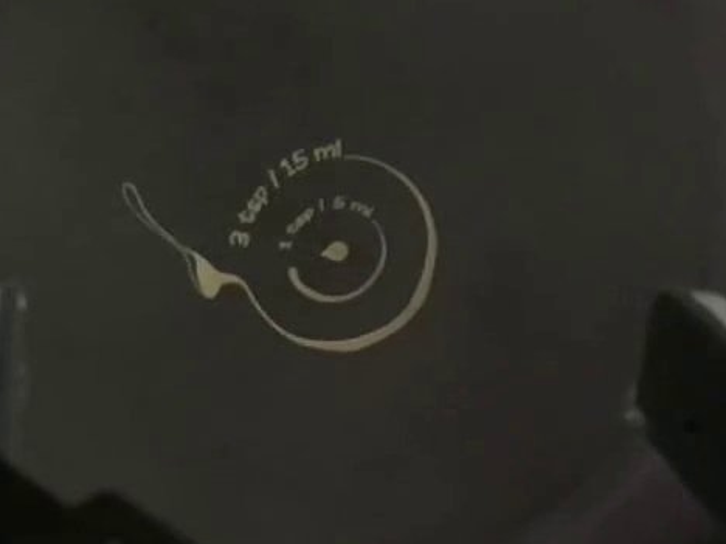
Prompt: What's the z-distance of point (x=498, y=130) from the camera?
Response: 31.4 centimeters

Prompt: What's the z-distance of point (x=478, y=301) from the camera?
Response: 32.8 centimeters

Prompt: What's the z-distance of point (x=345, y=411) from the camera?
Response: 33.1 centimeters

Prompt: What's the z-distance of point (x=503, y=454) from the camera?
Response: 34.4 centimeters

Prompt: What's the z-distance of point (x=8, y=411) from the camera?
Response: 13.1 centimeters

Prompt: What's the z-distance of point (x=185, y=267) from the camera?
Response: 30.7 centimeters

